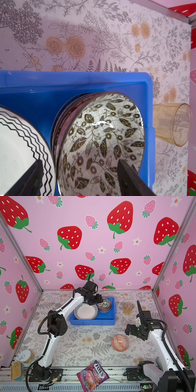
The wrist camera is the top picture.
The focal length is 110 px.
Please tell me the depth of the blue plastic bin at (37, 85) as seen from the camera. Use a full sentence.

The blue plastic bin at (37, 85) has a depth from the camera of 0.086 metres.

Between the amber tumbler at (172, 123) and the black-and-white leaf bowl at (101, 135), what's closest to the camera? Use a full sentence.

In the depth comparison of the amber tumbler at (172, 123) and the black-and-white leaf bowl at (101, 135), the closer one is the black-and-white leaf bowl.

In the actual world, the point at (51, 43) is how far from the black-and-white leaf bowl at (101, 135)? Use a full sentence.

Taking depth into account, the point at (51, 43) and the black-and-white leaf bowl at (101, 135) are 0.167 metres apart.

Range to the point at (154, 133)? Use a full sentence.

The point at (154, 133) appears at a camera distance of 0.185 metres.

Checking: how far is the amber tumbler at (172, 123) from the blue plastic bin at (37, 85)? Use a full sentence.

Between the amber tumbler at (172, 123) and the blue plastic bin at (37, 85), the distance is 0.243 metres.

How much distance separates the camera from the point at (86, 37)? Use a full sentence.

The point at (86, 37) has a depth from the camera of 0.223 metres.

